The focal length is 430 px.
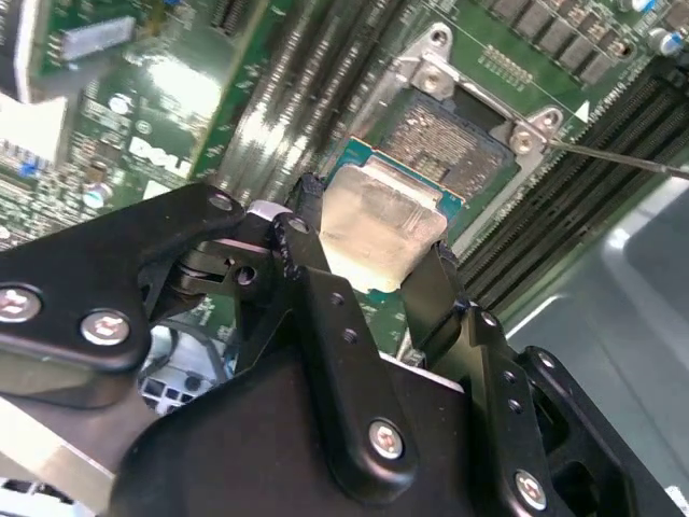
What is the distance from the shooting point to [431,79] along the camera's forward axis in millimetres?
156

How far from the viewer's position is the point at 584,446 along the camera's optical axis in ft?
0.300

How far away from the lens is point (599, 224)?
194mm

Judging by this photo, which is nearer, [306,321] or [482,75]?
[306,321]

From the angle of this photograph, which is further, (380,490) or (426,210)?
(426,210)

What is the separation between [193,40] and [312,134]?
54 mm

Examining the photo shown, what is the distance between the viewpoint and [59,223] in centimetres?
20.0

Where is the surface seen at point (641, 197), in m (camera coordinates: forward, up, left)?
(0.188, 0.026, -0.133)

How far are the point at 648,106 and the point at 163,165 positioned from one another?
0.643ft

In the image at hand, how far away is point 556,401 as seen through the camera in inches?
3.95

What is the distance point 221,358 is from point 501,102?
0.601ft

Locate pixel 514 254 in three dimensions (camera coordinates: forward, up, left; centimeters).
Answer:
(20.5, 0.1, -8.3)

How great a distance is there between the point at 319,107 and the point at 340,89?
11mm

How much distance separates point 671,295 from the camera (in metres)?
0.163

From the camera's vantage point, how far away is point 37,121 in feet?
0.534

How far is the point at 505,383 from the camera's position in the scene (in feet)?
0.294

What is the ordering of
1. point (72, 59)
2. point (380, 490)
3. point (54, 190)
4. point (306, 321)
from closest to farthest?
point (380, 490), point (306, 321), point (72, 59), point (54, 190)
